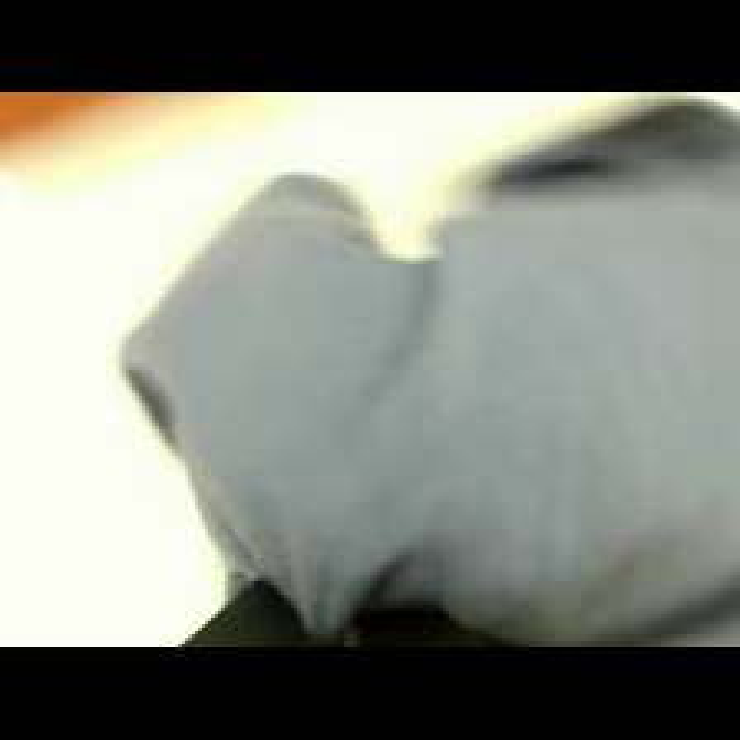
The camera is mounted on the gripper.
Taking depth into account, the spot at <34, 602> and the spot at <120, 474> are 85 millimetres apart.
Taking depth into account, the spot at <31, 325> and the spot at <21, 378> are 29 millimetres apart.
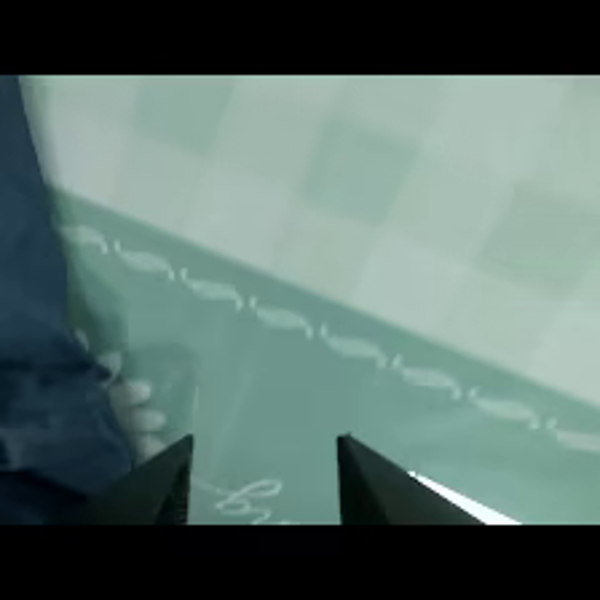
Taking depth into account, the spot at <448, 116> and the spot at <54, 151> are 175 millimetres apart.
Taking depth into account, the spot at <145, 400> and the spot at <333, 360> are 106 millimetres apart.
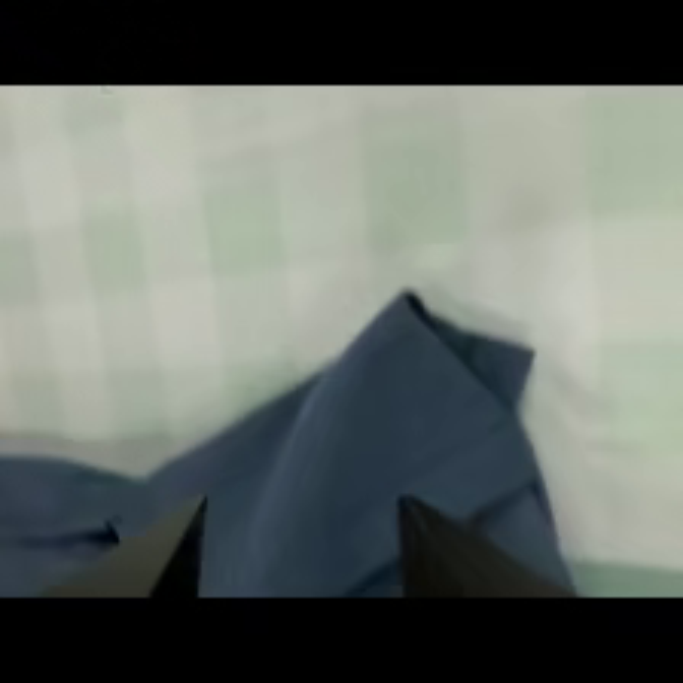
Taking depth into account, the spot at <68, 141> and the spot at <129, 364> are 111 millimetres apart.
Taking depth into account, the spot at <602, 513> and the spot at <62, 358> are 267 millimetres apart.
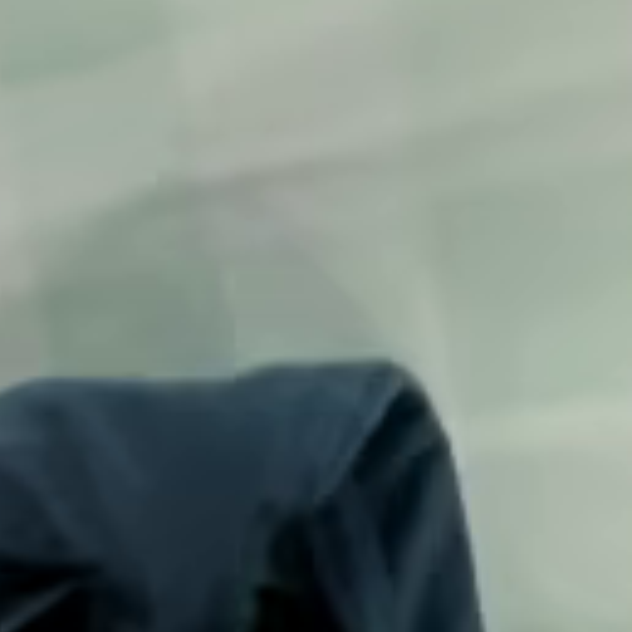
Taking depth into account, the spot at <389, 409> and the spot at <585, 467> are 36 millimetres apart.
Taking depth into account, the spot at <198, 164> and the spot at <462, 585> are 94 millimetres apart.
